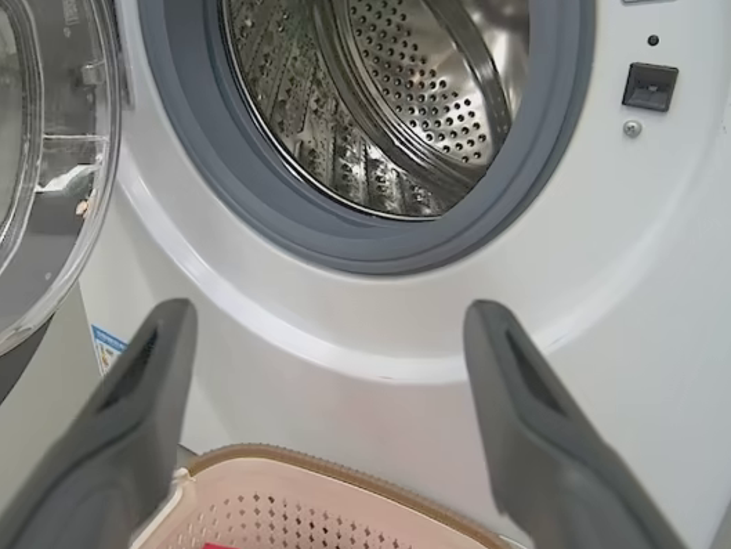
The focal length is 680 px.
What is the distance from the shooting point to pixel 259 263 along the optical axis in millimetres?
552

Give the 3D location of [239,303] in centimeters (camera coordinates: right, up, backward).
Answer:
(-10.9, -2.5, -57.2)

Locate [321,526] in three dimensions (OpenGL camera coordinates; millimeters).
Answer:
(-39, -211, -568)

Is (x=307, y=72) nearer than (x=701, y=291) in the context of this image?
No

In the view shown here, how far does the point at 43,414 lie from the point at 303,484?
397 mm

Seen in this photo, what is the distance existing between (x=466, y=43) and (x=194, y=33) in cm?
33.6

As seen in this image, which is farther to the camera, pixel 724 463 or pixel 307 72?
pixel 307 72

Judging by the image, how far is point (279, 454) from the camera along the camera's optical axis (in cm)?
55.8

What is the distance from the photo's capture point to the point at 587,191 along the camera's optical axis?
38.5 cm

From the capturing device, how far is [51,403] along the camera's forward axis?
792mm

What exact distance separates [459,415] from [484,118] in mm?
411

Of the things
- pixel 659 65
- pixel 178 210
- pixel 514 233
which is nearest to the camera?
pixel 659 65

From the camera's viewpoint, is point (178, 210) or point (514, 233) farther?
point (178, 210)

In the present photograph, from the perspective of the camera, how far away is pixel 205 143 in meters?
0.532

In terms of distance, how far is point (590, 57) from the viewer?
0.356m

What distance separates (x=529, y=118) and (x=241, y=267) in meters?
0.281

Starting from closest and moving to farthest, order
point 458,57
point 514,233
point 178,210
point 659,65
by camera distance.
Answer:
point 659,65, point 514,233, point 178,210, point 458,57

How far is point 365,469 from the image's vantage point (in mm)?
559

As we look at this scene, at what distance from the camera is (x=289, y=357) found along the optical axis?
21.59 inches

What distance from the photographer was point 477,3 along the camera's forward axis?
2.381 ft

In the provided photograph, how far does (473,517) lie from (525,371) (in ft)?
1.504

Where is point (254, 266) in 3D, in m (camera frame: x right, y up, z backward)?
(-0.093, 0.007, -0.555)

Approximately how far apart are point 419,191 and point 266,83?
21.7 centimetres
